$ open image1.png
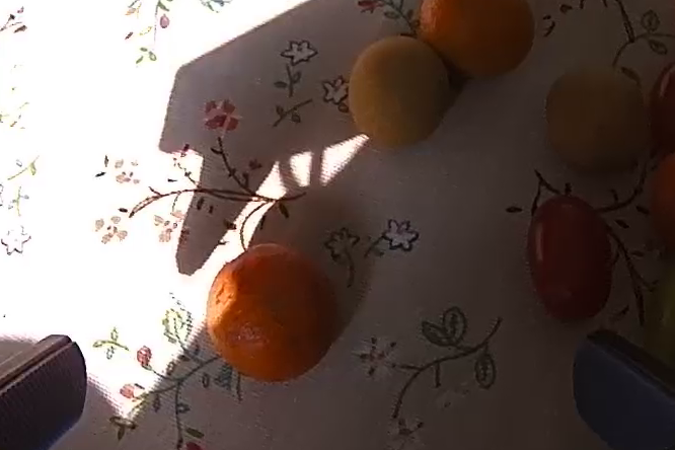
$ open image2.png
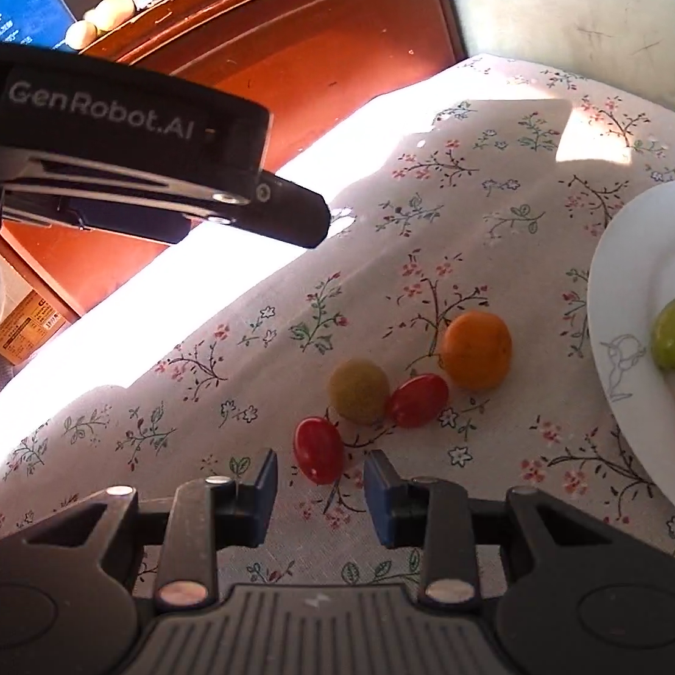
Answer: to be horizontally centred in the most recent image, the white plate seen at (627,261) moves left.
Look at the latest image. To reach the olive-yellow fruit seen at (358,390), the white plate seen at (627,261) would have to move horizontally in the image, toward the left.
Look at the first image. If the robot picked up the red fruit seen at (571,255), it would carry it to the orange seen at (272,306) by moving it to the left in the frame.
